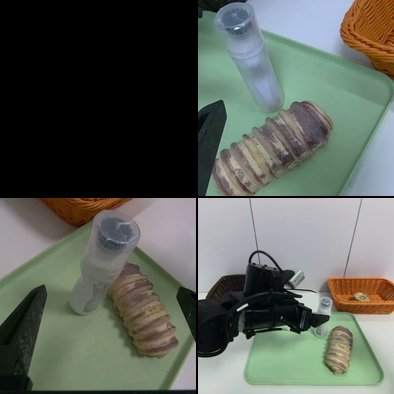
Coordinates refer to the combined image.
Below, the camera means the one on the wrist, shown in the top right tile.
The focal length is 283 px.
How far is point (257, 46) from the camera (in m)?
0.287
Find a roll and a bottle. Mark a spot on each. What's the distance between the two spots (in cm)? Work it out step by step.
Roll: at (271, 150), depth ~ 31.3 cm
Bottle: at (249, 57), depth ~ 28.9 cm
Difference in the image plane ~ 10.0 cm
Depth difference = 31.3 - 28.9 = 2.4 cm
Straight-line distance = sqrt(difference in the image plane**2 + depth difference**2) = sqrt(10.0**2 + 2.4**2) = 10.3 cm
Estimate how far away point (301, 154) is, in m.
0.322
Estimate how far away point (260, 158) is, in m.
0.313
